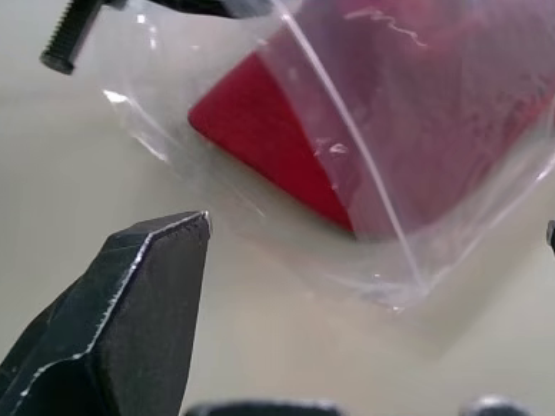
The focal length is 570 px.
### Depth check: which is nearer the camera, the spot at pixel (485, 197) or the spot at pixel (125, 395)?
spot at pixel (125, 395)

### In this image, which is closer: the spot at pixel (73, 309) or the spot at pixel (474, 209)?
spot at pixel (73, 309)

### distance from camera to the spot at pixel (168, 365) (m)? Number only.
0.078

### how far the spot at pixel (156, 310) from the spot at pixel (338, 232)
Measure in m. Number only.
0.172

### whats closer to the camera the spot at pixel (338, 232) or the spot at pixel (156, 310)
spot at pixel (156, 310)

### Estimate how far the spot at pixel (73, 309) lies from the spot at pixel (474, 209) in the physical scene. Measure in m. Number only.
0.199

